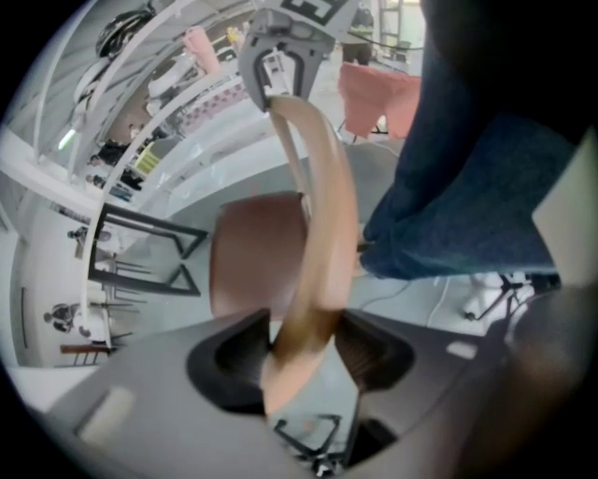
The picture puts pixel (x=182, y=184) at a depth of 1.599 metres.
The distance between the lens and pixel (x=396, y=302) is 0.605 metres.
Looking at pixel (x=249, y=183) and pixel (x=420, y=315), the one further back is pixel (x=249, y=183).
The segment joining pixel (x=182, y=184) and pixel (x=379, y=149) has a length of 2.392 metres.
The camera depth at pixel (x=276, y=327) is 0.728 metres.
Relative to the camera, pixel (x=379, y=149) sits at a depth of 0.856 metres.
Relative to the camera, pixel (x=202, y=281) sits at a depth of 0.892 metres.
